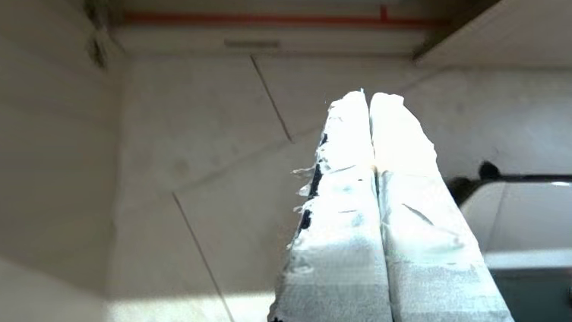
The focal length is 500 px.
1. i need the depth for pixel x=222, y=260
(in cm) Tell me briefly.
Pixel x=222, y=260 is at a depth of 73.0cm.
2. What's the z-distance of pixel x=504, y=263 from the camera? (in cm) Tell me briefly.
The depth of pixel x=504, y=263 is 51.7cm.
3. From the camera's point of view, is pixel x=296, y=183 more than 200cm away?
no
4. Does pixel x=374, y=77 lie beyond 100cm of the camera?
no
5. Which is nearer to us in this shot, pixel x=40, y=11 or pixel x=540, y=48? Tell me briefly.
Pixel x=40, y=11 and pixel x=540, y=48 differ in depth, and the closer of them is pixel x=40, y=11.
